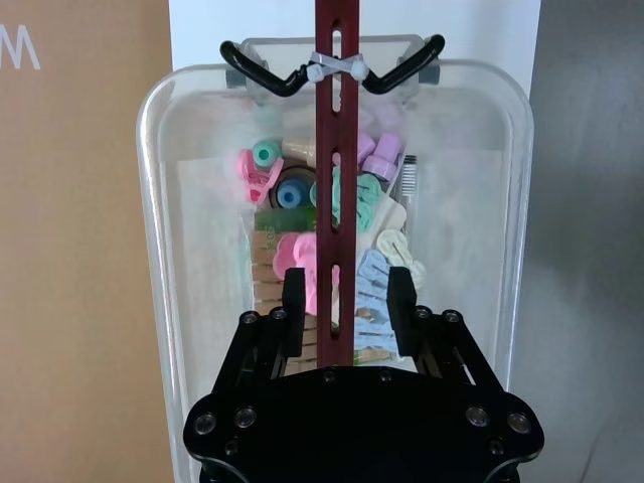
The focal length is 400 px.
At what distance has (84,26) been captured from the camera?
359 mm

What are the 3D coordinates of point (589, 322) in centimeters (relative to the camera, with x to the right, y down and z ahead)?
(66.7, 19.8, 96.9)

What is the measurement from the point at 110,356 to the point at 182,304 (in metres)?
0.273

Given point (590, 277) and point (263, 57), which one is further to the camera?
point (590, 277)

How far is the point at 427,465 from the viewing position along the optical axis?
9.8cm

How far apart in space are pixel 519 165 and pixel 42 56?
41.8cm

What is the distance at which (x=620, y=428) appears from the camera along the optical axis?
1.073 metres

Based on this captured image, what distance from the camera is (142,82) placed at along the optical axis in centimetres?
37.1

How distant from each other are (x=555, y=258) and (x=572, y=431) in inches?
20.83

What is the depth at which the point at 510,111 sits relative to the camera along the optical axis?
190 millimetres

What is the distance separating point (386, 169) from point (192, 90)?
0.580 ft

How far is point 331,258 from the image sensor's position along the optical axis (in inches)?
7.26

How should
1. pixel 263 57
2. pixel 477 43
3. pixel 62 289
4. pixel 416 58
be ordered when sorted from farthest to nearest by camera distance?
pixel 62 289 → pixel 477 43 → pixel 263 57 → pixel 416 58

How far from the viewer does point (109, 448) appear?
1.498 ft

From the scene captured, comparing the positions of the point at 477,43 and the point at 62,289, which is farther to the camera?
the point at 62,289

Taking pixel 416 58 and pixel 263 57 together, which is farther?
pixel 263 57

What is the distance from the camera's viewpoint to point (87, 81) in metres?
0.370

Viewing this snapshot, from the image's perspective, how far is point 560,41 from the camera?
77.6 cm

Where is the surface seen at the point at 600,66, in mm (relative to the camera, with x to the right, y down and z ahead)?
(567, -355, 790)

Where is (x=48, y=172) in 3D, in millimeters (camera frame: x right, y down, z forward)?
(-269, -69, 389)

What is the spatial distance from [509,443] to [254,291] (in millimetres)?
266

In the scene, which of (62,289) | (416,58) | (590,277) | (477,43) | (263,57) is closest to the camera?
(416,58)

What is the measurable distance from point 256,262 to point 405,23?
0.234 meters
